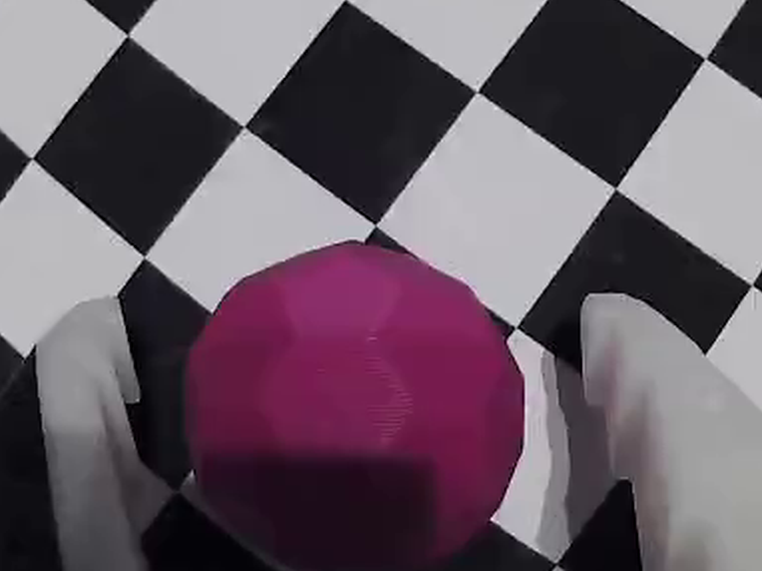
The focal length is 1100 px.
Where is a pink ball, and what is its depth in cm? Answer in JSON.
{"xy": [358, 384], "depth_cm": 9.1}
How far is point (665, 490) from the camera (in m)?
0.086
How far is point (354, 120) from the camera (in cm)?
13.0
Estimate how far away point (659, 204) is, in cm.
12.8
